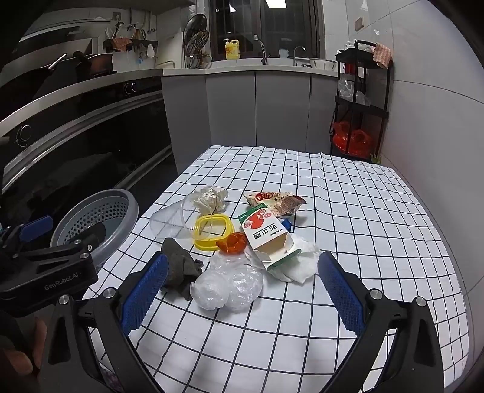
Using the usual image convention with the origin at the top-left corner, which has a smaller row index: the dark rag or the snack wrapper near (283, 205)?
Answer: the snack wrapper
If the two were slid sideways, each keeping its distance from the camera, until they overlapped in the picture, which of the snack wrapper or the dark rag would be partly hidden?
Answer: the snack wrapper
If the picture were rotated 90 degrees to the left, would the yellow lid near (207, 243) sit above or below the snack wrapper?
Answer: below
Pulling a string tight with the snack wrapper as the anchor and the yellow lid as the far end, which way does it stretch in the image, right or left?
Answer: left
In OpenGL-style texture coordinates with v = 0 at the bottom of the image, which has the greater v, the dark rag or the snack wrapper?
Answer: the snack wrapper
